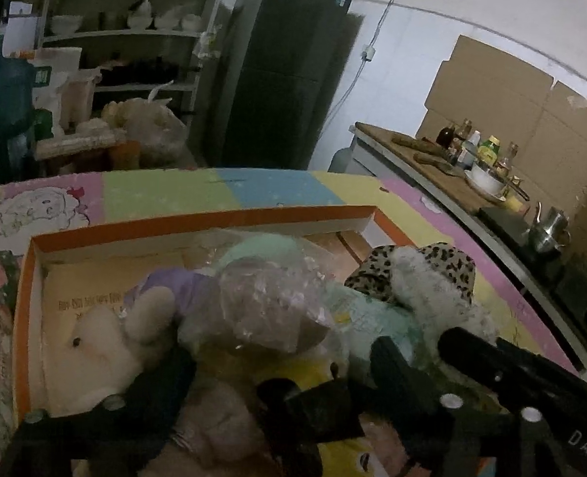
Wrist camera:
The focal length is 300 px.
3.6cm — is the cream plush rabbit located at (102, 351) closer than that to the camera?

no

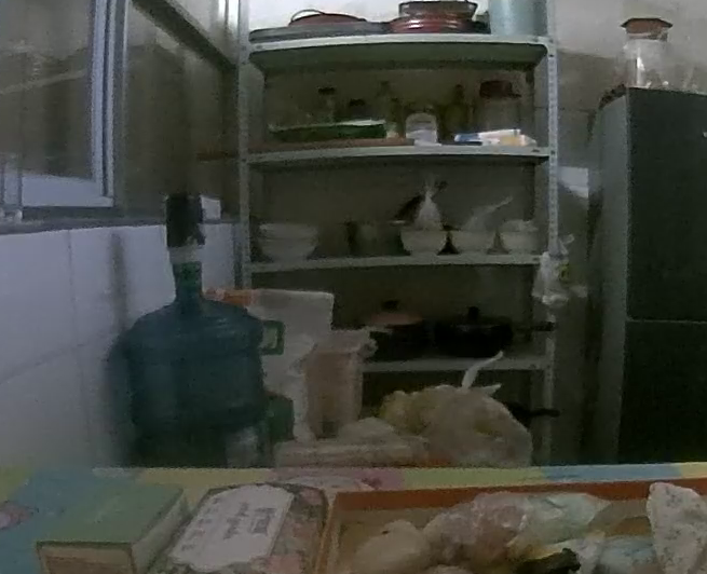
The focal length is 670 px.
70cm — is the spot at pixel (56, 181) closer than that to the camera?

no

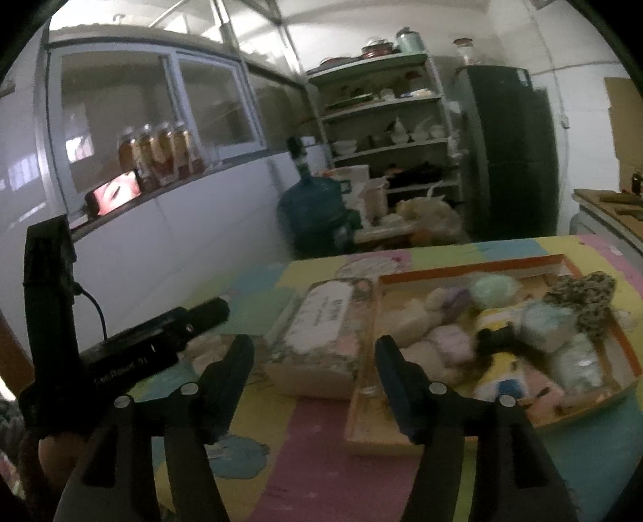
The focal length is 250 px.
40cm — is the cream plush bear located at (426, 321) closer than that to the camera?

yes

